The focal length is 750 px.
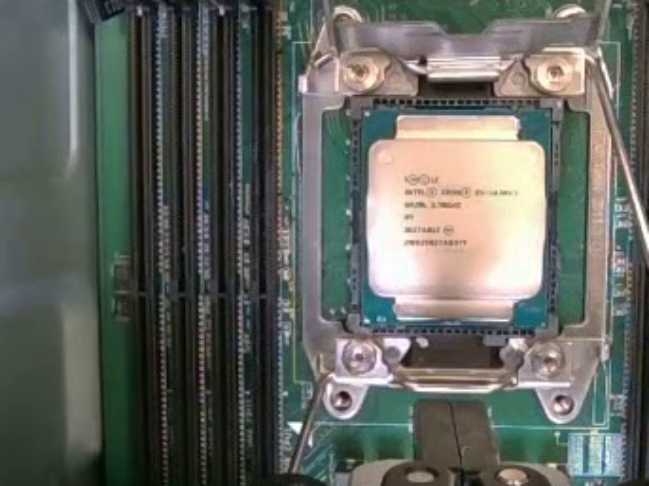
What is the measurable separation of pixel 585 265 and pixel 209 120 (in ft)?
0.332

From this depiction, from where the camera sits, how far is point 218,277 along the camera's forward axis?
0.195 m

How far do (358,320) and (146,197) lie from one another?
0.062m

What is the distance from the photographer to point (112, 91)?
19.3 cm

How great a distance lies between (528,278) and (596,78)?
0.052 m

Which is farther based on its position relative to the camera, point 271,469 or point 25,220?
point 271,469

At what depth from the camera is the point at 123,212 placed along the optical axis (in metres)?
0.197

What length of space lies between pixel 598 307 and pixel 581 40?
0.218 feet

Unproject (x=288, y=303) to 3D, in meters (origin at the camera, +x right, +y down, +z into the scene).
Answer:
(-0.009, 0.015, 0.194)

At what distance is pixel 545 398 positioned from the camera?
18.7 centimetres

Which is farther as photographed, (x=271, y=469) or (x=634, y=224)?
(x=271, y=469)

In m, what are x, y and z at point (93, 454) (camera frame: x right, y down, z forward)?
(-0.061, 0.056, 0.206)

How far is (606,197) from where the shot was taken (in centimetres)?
17.9

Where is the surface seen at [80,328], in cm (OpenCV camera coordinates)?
(-6.2, 2.2, 19.8)

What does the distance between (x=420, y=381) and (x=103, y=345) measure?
0.084m

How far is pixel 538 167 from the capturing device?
0.175 meters

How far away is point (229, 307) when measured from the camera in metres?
0.195

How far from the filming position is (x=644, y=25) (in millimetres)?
173

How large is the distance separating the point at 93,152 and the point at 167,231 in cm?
2.8

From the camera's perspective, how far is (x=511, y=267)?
0.179 m

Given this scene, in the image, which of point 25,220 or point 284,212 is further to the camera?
point 284,212
